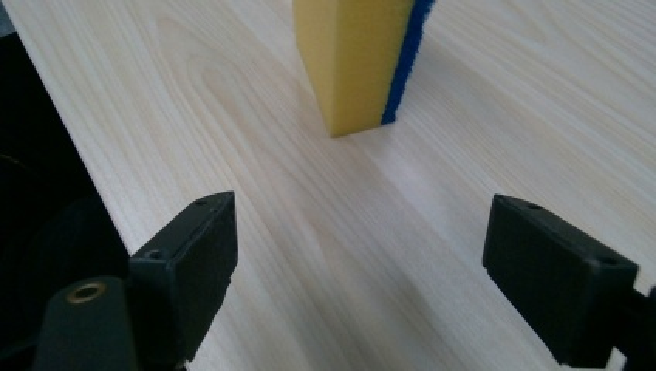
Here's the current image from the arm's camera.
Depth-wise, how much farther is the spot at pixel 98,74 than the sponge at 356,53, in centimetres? 5.8cm.
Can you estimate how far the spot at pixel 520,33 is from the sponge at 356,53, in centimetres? 13.1cm.
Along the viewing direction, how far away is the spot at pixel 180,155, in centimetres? 15.6cm.
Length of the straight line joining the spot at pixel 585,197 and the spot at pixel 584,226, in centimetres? 1.5cm.
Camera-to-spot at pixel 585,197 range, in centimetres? 14.7cm.
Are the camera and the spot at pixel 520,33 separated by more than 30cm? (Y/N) N.
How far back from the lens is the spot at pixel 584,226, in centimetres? 14.1cm.
